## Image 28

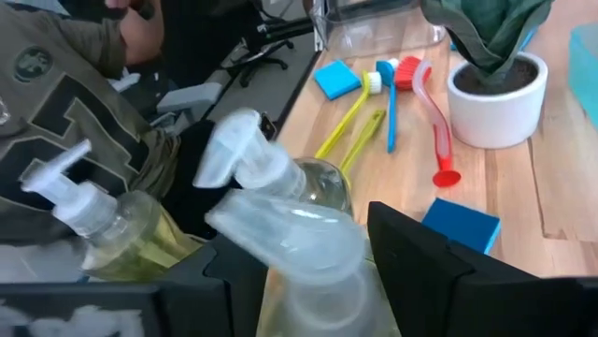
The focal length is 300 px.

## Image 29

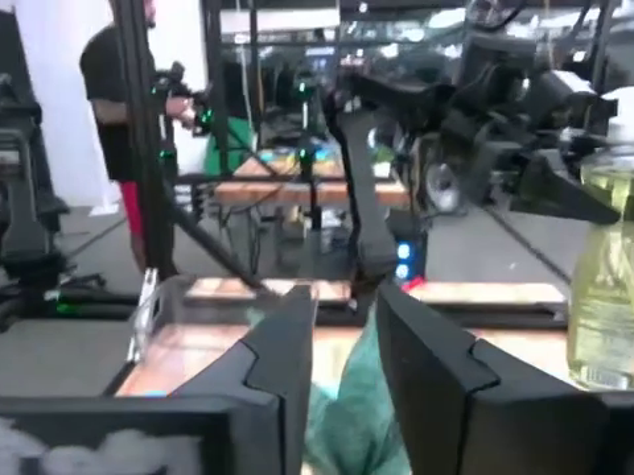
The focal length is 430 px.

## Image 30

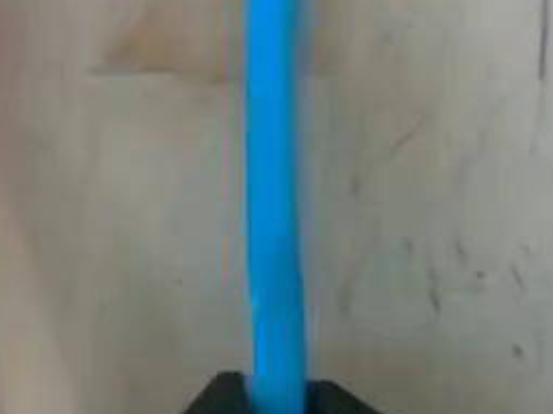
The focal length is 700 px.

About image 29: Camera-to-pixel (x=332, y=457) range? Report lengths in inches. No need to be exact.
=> About 12 inches
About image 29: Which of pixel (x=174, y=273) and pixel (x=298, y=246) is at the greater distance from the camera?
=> Pixel (x=298, y=246)
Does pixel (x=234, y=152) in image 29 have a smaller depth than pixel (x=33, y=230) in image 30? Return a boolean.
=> False
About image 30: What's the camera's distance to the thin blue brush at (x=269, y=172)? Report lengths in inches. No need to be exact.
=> About 4 inches
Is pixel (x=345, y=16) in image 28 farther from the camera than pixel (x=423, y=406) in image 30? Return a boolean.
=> True
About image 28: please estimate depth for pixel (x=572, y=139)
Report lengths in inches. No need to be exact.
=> About 13 inches
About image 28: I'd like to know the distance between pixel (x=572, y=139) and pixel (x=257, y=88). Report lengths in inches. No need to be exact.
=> About 95 inches
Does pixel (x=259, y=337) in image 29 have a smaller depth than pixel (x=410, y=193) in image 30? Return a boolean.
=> True
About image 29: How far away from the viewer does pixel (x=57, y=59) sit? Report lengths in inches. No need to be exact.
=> About 132 inches
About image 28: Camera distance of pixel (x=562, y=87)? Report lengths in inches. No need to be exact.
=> About 15 inches
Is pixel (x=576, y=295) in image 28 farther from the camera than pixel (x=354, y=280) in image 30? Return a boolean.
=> False
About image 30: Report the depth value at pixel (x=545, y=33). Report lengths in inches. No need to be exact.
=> About 5 inches
